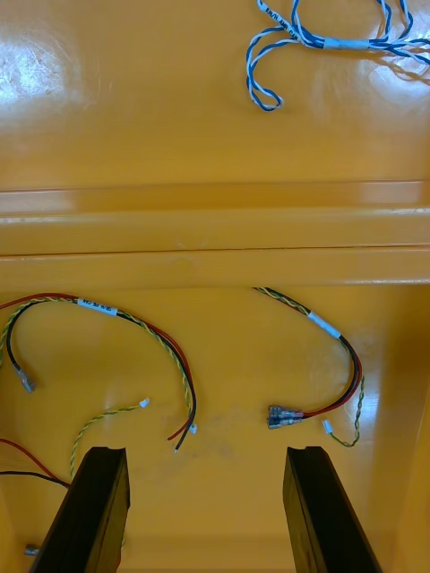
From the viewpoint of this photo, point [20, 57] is 17 cm away.
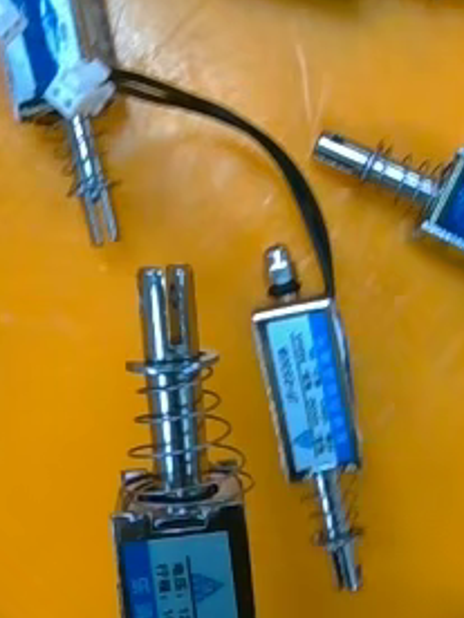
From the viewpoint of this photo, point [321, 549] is 16 cm away.
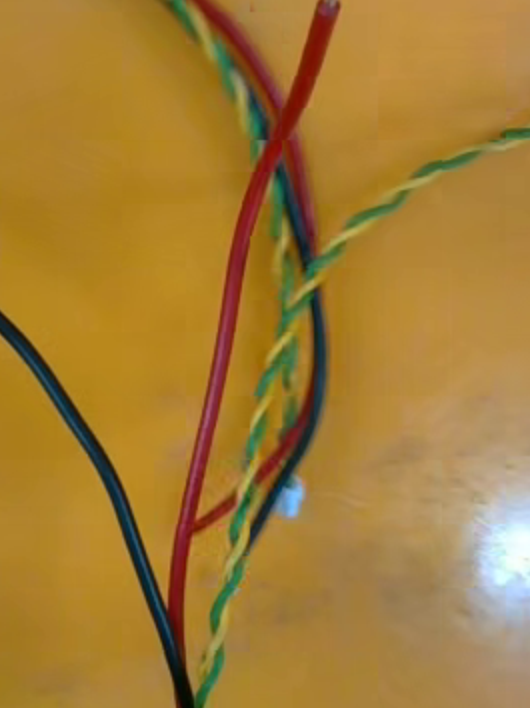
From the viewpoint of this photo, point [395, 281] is 12 cm away.
